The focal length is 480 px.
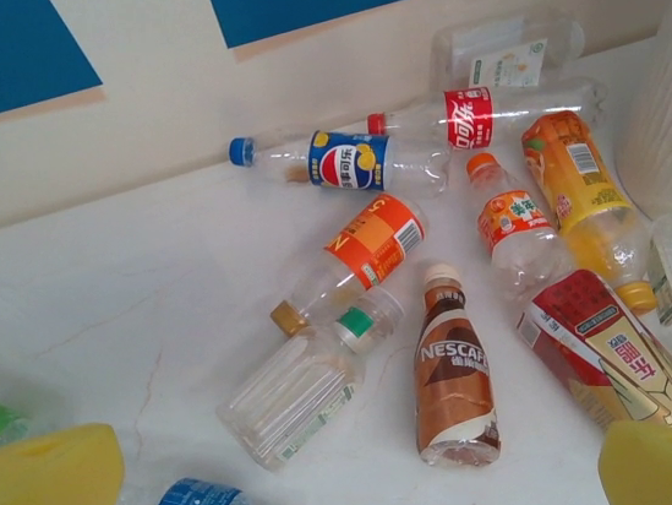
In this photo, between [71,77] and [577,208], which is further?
[71,77]

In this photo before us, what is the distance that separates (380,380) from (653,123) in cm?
31.9

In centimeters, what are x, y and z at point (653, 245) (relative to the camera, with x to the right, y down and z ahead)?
(26.1, -0.6, 38.5)

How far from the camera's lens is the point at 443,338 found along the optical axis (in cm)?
35.4

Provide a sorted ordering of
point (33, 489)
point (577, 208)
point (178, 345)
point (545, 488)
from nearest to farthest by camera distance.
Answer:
point (33, 489) → point (545, 488) → point (577, 208) → point (178, 345)

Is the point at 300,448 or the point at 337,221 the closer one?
the point at 300,448

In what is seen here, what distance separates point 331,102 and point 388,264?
0.773 ft

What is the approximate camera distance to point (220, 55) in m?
0.480

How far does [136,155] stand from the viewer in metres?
0.542

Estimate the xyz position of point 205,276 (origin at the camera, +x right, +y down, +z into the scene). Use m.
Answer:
(-0.130, 0.024, 0.482)

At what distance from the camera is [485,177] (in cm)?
44.4

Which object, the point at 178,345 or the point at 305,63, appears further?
the point at 305,63

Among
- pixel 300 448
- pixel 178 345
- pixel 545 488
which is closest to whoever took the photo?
pixel 545 488

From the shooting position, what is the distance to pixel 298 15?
46.9cm

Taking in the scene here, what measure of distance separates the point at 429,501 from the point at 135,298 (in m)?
0.330

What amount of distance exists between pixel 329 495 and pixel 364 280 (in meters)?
0.169

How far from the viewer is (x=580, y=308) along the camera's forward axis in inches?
13.39

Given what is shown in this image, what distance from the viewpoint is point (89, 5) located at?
41.6 centimetres

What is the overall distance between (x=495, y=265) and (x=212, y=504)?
280 millimetres

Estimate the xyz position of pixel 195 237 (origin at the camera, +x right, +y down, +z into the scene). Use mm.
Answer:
(-148, -16, 513)

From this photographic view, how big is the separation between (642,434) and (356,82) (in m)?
0.517

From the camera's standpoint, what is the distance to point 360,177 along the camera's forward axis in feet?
1.566

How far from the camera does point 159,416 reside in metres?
0.407
